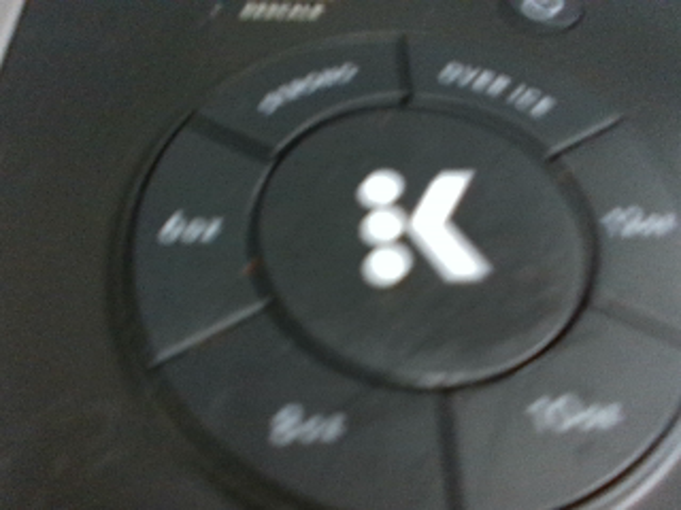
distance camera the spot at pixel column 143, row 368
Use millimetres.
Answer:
64 mm
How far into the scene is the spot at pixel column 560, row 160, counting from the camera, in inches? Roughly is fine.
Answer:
3 in
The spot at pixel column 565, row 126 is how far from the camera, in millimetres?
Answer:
86 mm
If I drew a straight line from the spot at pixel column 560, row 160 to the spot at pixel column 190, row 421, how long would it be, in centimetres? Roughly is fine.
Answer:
5 cm
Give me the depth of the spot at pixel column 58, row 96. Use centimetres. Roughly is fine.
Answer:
9 cm
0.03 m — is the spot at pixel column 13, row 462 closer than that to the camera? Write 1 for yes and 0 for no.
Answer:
0
